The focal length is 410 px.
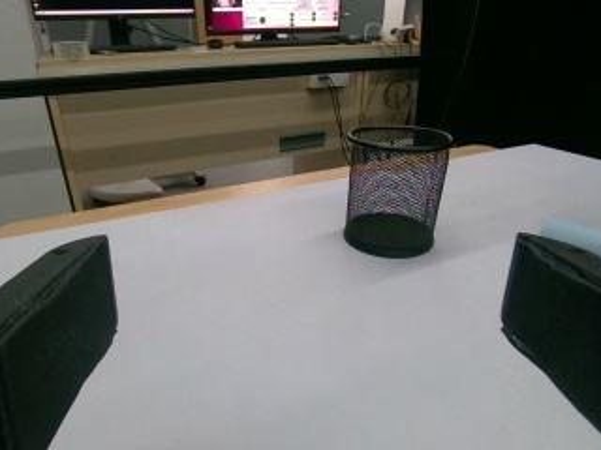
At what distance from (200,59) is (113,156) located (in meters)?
0.447

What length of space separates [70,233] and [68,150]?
1.061 meters

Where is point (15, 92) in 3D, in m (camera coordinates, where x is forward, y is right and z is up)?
(0.899, -0.675, 0.315)

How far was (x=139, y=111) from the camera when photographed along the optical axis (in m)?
1.331

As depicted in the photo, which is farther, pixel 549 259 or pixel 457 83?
pixel 457 83

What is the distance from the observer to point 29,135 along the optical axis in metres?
1.175

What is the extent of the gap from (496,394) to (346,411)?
83 millimetres

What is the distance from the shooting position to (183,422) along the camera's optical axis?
0.203 m

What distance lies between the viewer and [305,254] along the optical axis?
368 mm

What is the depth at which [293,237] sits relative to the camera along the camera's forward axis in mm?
395

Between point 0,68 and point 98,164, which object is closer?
point 0,68

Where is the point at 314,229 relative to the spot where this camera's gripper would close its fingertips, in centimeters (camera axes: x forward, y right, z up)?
(30.0, 1.3, 0.2)

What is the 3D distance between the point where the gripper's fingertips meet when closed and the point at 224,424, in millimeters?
137

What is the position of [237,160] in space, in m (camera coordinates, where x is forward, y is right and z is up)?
(1.581, -0.249, 0.254)

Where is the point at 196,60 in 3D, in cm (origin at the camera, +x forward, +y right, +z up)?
(133.6, -35.1, 55.3)

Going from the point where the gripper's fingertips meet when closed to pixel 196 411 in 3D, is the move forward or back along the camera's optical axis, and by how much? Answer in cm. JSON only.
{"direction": "forward", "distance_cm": 9.7}

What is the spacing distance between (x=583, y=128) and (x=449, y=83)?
1.439 ft

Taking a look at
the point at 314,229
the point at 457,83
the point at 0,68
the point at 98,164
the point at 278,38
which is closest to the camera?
the point at 314,229

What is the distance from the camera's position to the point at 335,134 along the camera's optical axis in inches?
68.19

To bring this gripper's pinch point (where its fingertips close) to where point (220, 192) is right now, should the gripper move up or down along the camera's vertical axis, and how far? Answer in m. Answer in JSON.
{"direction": "up", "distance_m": 0.052}

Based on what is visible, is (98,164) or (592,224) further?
(98,164)

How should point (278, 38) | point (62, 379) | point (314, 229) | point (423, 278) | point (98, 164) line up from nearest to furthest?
1. point (62, 379)
2. point (423, 278)
3. point (314, 229)
4. point (98, 164)
5. point (278, 38)

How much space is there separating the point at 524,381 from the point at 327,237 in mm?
202

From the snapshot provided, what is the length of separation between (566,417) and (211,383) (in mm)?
185

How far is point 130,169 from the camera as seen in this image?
1.401m

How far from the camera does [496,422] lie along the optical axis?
8.39 inches

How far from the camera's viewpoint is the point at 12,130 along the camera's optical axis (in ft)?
3.761
